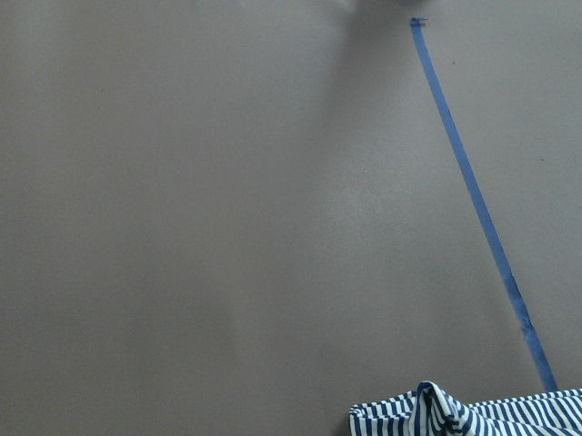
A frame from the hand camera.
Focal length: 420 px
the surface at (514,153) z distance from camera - 0.360 meters.
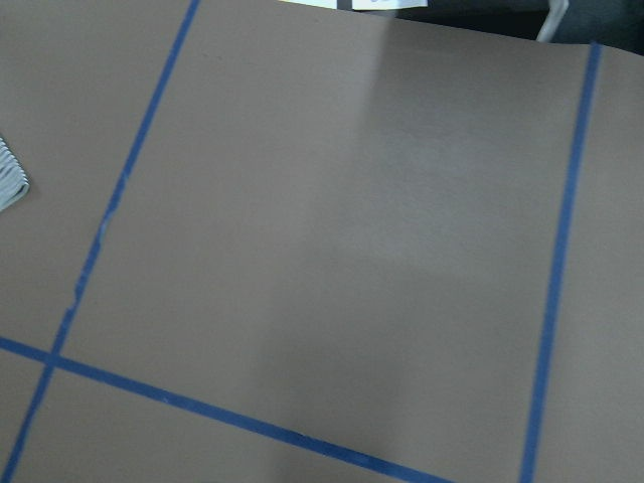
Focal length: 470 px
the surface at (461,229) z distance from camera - 0.405 meters.
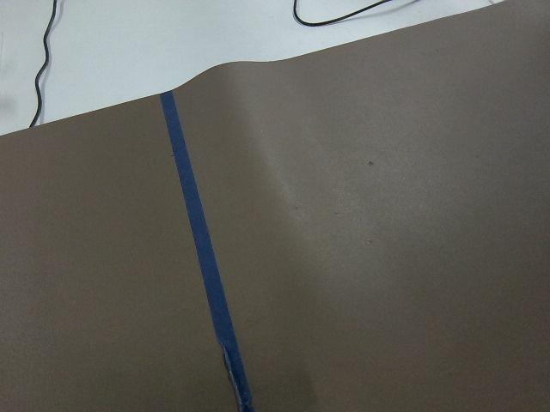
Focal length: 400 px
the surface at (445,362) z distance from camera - 0.206 meters.
